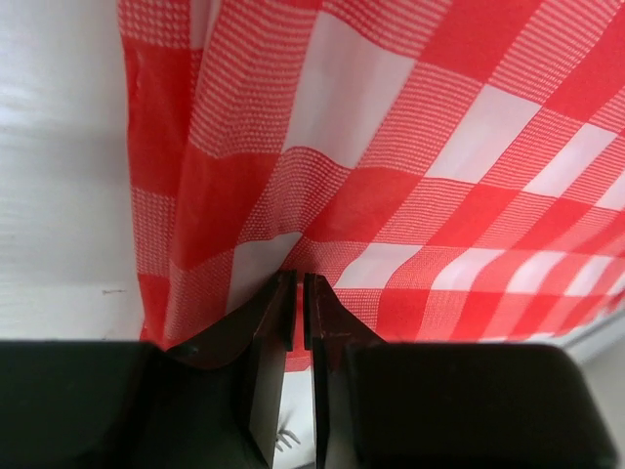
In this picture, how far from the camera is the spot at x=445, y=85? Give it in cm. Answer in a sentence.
Relative to the camera, the spot at x=445, y=85 sits at a depth of 11.4 cm.
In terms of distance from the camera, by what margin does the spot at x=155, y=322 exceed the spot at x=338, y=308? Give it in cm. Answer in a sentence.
Relative to the spot at x=338, y=308, the spot at x=155, y=322 is further back by 2.4 cm.
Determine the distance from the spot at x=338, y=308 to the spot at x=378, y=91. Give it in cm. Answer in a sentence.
Measured point to point, the spot at x=338, y=308 and the spot at x=378, y=91 are 6.1 cm apart.
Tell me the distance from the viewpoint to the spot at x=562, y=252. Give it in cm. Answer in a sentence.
The camera depth at the spot at x=562, y=252 is 21.3 cm.
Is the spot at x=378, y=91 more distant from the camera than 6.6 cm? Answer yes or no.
yes
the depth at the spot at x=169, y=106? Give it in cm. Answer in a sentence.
The spot at x=169, y=106 is at a depth of 8.6 cm.
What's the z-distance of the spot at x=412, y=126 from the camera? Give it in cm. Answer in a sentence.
The spot at x=412, y=126 is at a depth of 12.0 cm.
